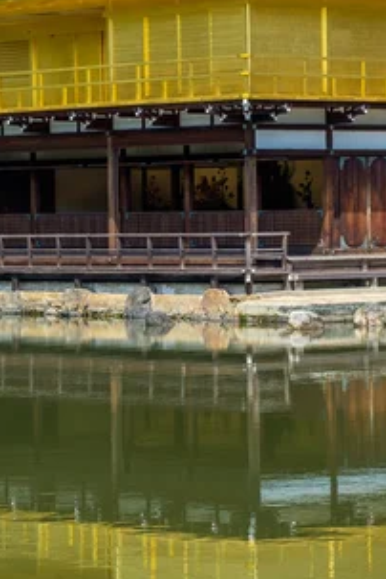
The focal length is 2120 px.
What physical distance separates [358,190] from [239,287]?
510 centimetres

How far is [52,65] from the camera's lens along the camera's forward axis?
50.8 meters

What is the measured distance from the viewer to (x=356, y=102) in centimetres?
4448

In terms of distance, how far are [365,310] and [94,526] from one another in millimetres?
20847

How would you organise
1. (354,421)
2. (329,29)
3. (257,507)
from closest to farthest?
(257,507) → (354,421) → (329,29)

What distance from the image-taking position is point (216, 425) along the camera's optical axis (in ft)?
83.7

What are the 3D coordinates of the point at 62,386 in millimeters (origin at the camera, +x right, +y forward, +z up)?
(-1862, 30209, -1387)

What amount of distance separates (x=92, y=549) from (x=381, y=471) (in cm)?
465

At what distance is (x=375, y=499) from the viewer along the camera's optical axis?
20.0 meters

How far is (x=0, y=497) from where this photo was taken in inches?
816

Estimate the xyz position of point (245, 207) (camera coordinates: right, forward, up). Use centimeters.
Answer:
(109, 4413, 171)

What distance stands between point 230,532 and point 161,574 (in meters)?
1.89

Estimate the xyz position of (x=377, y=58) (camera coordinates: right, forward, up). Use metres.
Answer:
(4.13, 47.70, 5.19)

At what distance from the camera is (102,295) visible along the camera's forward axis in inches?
1740

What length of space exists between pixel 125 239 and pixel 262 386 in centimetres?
1888

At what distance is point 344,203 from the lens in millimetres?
46204

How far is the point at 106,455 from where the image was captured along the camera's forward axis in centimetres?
2335

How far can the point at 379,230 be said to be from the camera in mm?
46587

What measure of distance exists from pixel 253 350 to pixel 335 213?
38.9ft

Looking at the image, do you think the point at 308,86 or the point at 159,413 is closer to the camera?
the point at 159,413

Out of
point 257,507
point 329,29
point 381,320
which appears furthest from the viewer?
point 329,29

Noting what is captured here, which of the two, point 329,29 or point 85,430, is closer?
point 85,430
